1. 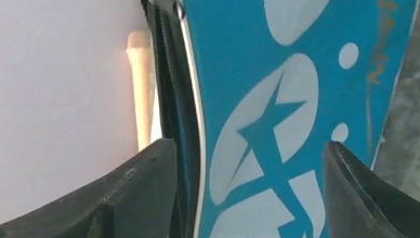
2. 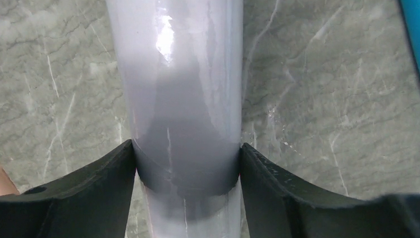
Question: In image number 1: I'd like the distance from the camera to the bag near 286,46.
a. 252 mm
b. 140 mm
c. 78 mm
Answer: a. 252 mm

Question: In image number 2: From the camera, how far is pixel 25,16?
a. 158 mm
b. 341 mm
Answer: a. 158 mm

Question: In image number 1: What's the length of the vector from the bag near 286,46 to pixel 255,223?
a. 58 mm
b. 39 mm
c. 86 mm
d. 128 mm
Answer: d. 128 mm

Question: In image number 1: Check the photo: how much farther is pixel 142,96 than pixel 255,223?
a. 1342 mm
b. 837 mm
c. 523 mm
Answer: c. 523 mm

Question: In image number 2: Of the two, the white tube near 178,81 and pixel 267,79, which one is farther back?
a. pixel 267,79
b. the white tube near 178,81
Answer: a. pixel 267,79

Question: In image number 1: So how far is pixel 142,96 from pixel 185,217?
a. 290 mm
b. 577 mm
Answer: b. 577 mm

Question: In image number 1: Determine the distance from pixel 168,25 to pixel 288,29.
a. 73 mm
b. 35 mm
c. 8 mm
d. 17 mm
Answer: a. 73 mm

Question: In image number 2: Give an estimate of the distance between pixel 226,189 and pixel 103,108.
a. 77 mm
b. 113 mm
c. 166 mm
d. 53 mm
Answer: b. 113 mm

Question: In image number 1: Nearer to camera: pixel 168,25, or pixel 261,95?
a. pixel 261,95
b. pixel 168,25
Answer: b. pixel 168,25

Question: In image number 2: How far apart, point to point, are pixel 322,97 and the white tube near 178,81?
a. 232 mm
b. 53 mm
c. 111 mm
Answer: c. 111 mm

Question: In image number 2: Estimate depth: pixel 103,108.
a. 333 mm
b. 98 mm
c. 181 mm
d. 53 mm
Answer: c. 181 mm

